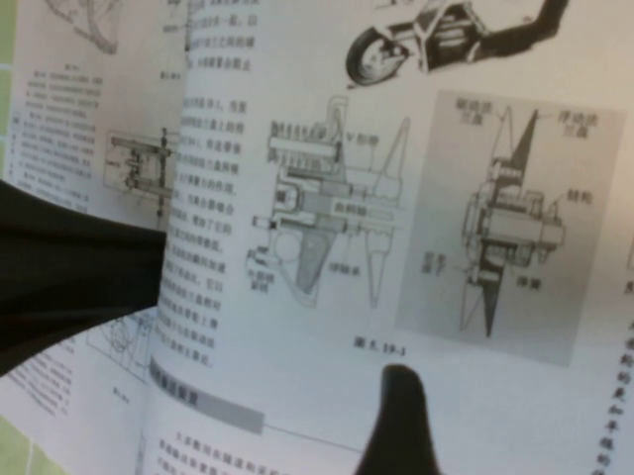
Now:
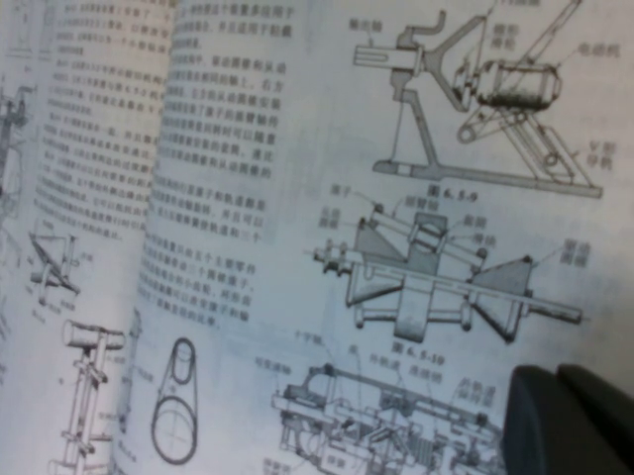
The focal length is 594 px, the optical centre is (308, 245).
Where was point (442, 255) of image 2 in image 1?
moved
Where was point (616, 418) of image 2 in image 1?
on the gripper
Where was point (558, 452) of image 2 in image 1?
on the gripper
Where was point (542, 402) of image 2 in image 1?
on the gripper
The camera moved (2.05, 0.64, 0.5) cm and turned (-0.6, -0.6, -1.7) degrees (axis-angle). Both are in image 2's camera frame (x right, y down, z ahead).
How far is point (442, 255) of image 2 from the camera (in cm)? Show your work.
In image 1: it moved, so can't triangulate
Estimated depth ≈ 13.6 cm
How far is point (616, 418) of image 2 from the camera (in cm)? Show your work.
In image 1: it moves with the camera, so can't triangulate
Estimated depth ≈ 9.4 cm
